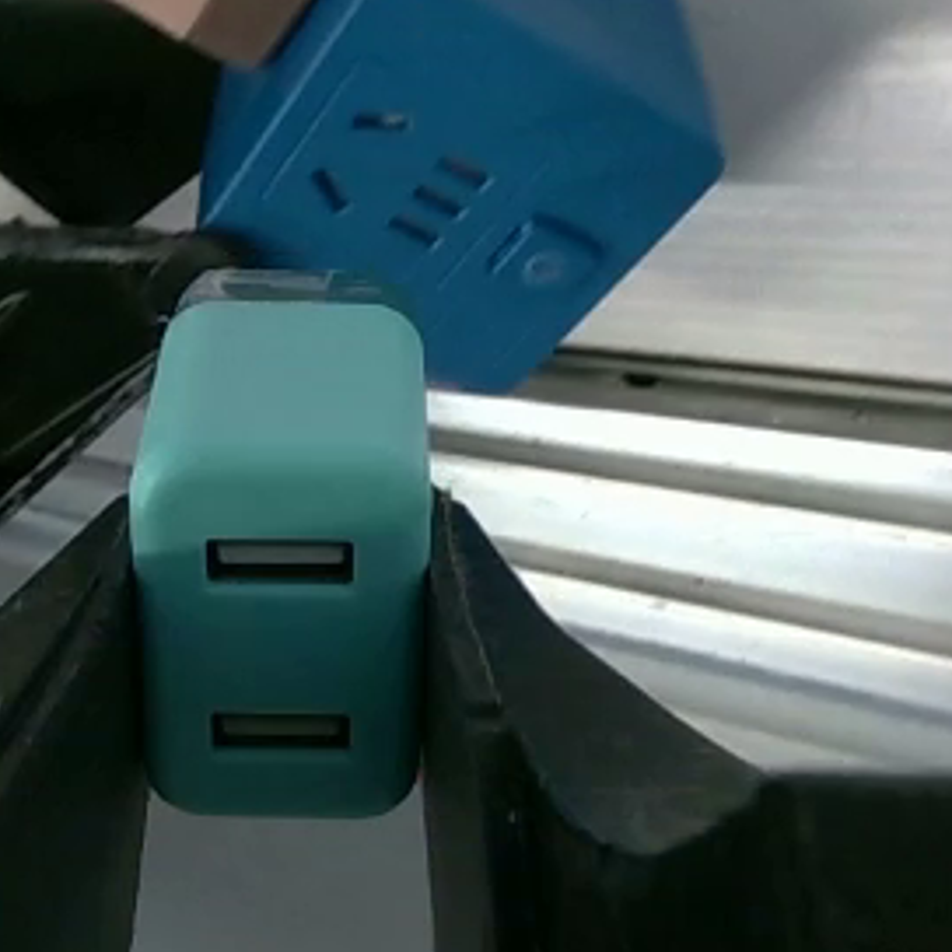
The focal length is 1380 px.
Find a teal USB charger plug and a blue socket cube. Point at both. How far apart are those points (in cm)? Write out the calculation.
Teal USB charger plug: at (285, 439), depth ≈ 11.9 cm
Blue socket cube: at (477, 131), depth ≈ 18.9 cm
Offset in the image plane ≈ 4.5 cm
Depth offset = 18.9 - 11.9 = 7.0 cm
Straight-line distance = √(offset in the image plane² + depth offset²) = √(4.5² + 7.0²) = 8.3 cm
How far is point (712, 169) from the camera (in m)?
0.187
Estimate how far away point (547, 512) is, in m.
0.313
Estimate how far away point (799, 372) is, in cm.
26.1
